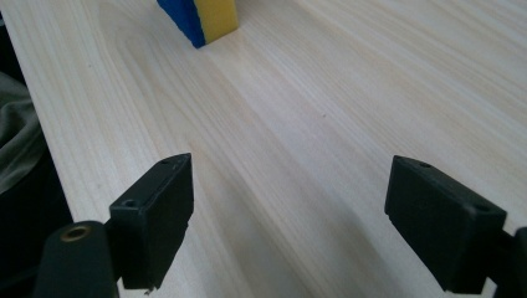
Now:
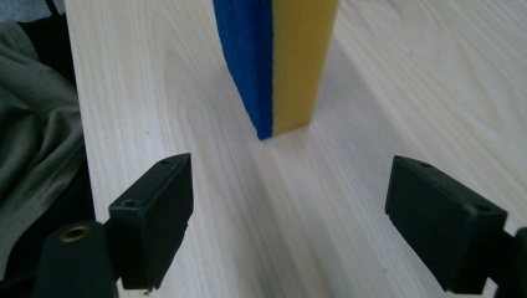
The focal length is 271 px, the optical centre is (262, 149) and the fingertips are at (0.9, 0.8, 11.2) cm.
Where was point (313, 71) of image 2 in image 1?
out of view
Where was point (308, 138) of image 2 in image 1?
[240, 39]
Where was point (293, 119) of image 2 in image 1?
[222, 28]
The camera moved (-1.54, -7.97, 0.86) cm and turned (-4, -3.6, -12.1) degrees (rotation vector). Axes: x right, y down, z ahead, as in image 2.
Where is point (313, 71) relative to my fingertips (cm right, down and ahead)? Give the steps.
Match in image 1: out of view, so can't triangulate
Depth by eye ~ 12.4 cm
Right of the camera = (x - centre x) * depth / focal length = (313 - 262) * 12.4 / 271 = 2.3 cm
Down from the camera = (y - centre y) * depth / focal length = (71 - 149) * 12.4 / 271 = -3.6 cm
Offset = (right, down, depth) - fingertips = (2.3, -3.6, 12.4) - (0.9, 0.8, 11.2) = (1.4, -4.4, 1.2) cm
Would closing now pinch that exact spot? no
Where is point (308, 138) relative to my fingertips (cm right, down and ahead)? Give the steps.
Match in image 1: (240, 39)
Lens distortion: small
Corrected for the turn = (240, 39) rotated by (4, 3.6, 12.1) degrees = (283, 16)
Disparity in y = 16 - 138 = -122 px
Pixels from centre = 16 - 149 = -133 px
Depth = (focal length * move down - pixels from centre * move ahead) / disparity = (271 * (-7.97) - (-133) * 0.86) / (-122) = (-2159.87 - (-114.38)) / (-122) = -2045.49 / (-122) = 16.8 cm
Right of the camera = (x - centre x) * depth / focal length = (308 - 262) * 16.8 / 271 = 2.9 cm
Down from the camera = (y - centre y) * depth / focal length = (138 - 149) * 16.8 / 271 = -0.7 cm
Offset = (right, down, depth) - fingertips = (2.9, -0.7, 16.8) - (0.9, 0.8, 11.2) = (2.0, -1.5, 5.6) cm
Would closing now pinch that exact spot? no
